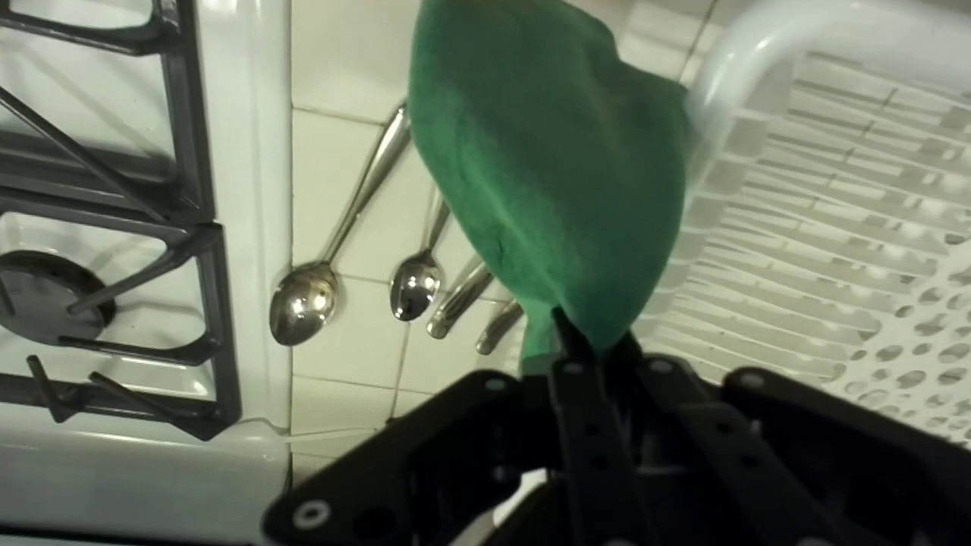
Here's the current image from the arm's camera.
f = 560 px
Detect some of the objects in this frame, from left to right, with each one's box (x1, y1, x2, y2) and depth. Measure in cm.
- white gas stove: [0, 0, 291, 544], 31.6 cm
- metal spoon: [269, 102, 410, 346], 36.0 cm
- silver cutlery handle: [321, 102, 410, 262], 30.5 cm
- metal spoon: [390, 199, 450, 322], 35.5 cm
- silver cutlery handle: [423, 196, 450, 250], 33.7 cm
- silver cutlery handle: [426, 261, 493, 339], 39.3 cm
- silver cutlery handle: [476, 300, 523, 355], 39.4 cm
- white plastic basket: [634, 0, 971, 444], 34.7 cm

